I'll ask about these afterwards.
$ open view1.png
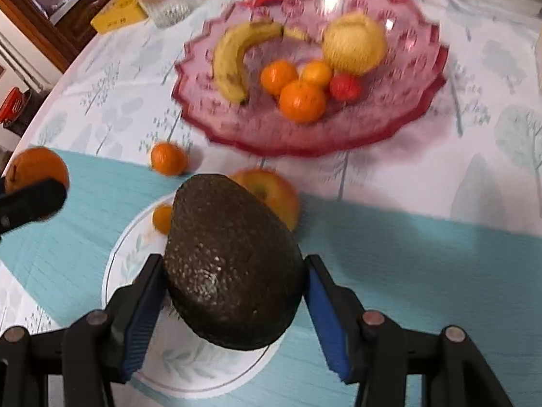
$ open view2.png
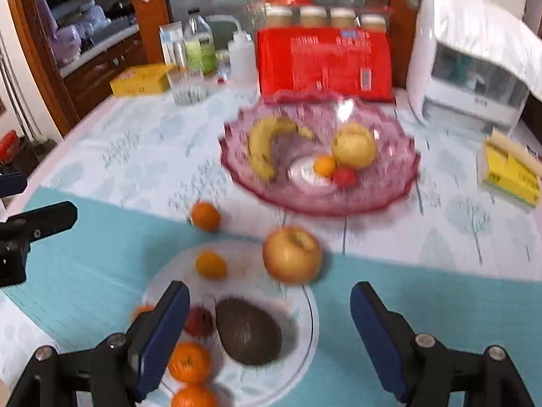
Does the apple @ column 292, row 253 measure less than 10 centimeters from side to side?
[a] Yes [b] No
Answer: a
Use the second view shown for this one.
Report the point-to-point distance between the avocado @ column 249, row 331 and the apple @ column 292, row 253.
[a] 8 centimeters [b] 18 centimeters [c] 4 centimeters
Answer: a
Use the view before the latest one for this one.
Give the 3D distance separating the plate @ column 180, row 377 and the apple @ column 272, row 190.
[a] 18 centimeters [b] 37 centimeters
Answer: a
